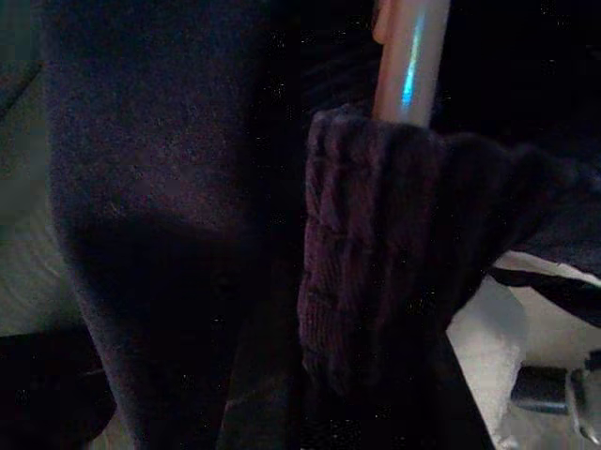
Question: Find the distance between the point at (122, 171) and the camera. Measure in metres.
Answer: It's about 0.071 metres away.

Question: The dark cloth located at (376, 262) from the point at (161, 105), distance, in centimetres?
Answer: It comes to 4.6 centimetres.

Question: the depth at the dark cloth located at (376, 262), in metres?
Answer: Roughly 0.053 metres.

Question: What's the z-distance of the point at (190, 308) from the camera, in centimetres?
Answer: 8.6 centimetres.

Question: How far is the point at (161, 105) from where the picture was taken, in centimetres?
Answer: Somewhere near 6.6 centimetres.

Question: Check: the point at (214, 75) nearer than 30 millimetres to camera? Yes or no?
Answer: No

